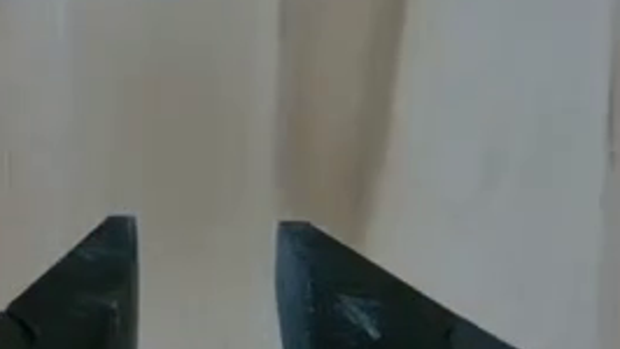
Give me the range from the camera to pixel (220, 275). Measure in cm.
18.4 cm or so.

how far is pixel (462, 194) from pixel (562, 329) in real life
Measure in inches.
Close to 1.7 in.

